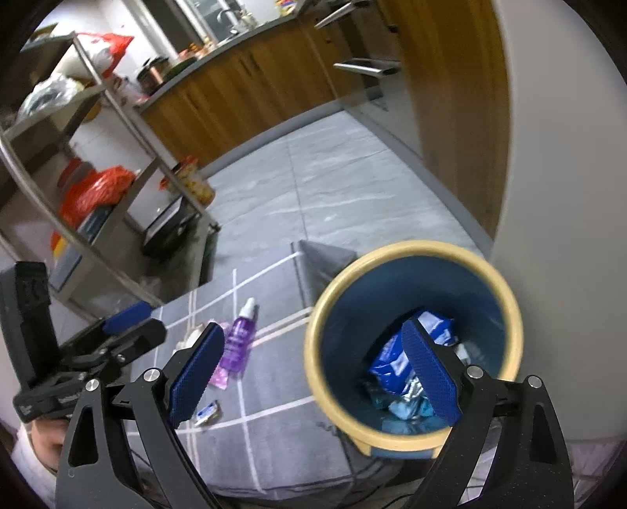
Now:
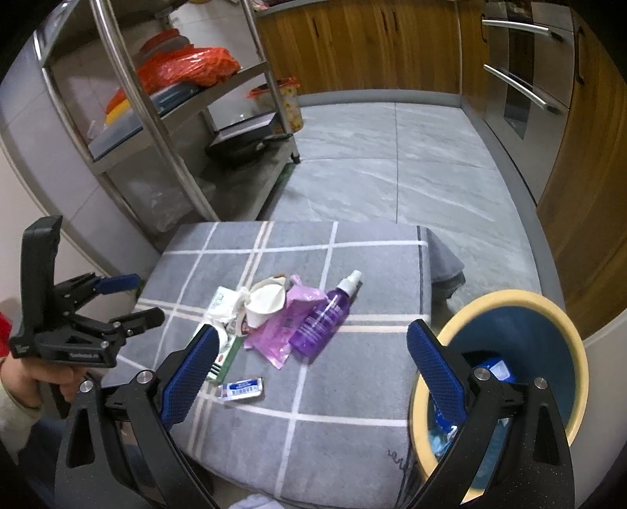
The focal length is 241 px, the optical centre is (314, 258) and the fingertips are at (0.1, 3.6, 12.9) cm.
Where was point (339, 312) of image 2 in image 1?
[244, 332]
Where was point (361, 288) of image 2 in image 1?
[260, 309]
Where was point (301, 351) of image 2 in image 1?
[233, 370]
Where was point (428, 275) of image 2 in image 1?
[306, 276]
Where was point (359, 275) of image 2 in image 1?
[252, 300]
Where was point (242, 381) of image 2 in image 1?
[205, 407]
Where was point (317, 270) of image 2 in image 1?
[230, 310]
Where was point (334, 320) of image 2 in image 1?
[244, 339]
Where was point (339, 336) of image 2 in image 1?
[254, 350]
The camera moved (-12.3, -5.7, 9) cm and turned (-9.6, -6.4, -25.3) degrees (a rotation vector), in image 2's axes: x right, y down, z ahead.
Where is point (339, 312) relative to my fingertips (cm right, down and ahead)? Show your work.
Match in image 1: (244, 332)
Lens distortion: too large to triangulate
Estimated depth ≈ 27.9 cm
Right of the camera = (x - centre x) × depth / focal length = (339 - 314) × 27.9 / 241 = 2.9 cm
Down from the camera = (y - centre y) × depth / focal length = (312 - 258) × 27.9 / 241 = 6.3 cm
Offset = (right, down, depth) - fingertips = (2.9, 6.3, 27.9) - (0.1, 3.6, 12.9) = (2.8, 2.7, 15.0) cm
Would closing now pinch that exact spot? no
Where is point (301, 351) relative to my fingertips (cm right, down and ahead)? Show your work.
Match in image 1: (233, 370)
Lens distortion: too large to triangulate
Estimated depth ≈ 26.0 cm
Right of the camera ≈ -1.5 cm
Down from the camera ≈ 10.6 cm
Offset = (right, down, depth) - fingertips = (-1.5, 10.6, 26.0) - (0.1, 3.6, 12.9) = (-1.6, 7.0, 13.1) cm
Would closing now pinch that exact spot? no
